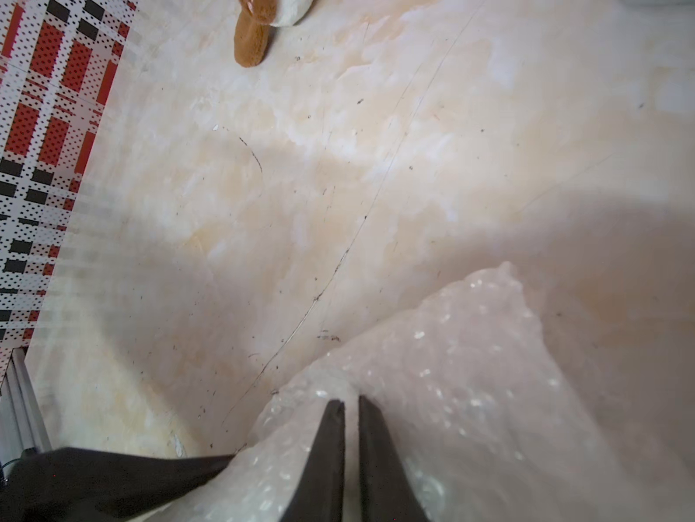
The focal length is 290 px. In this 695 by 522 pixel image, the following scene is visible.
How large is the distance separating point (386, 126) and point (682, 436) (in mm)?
168

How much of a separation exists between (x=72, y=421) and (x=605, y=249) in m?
0.496

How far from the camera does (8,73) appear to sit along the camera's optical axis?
1.357 ft

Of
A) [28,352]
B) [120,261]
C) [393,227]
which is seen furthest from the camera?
[28,352]

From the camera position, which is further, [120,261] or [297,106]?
[120,261]

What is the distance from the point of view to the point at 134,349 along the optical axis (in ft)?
0.939

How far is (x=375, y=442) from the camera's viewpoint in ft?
0.244

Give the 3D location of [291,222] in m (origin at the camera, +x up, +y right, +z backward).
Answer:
(0.025, -0.038, -0.199)

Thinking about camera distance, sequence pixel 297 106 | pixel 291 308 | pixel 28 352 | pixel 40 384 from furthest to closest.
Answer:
pixel 28 352, pixel 40 384, pixel 297 106, pixel 291 308

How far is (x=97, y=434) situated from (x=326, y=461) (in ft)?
1.177

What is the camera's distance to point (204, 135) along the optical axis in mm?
280

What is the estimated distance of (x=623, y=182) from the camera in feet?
0.360

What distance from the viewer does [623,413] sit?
101 mm

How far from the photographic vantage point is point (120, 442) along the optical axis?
272 mm

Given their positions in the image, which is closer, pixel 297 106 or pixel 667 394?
pixel 667 394

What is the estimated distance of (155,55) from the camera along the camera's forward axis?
0.380 m

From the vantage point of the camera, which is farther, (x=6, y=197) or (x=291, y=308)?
(x=6, y=197)

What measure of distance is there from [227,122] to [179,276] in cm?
13.6

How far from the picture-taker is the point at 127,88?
417 millimetres

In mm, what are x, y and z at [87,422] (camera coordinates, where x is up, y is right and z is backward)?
(-160, -278, -315)

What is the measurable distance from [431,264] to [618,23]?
11.7 centimetres

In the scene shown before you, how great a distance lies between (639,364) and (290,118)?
226 millimetres

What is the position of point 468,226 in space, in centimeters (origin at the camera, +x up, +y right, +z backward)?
(1.5, 5.6, -13.7)
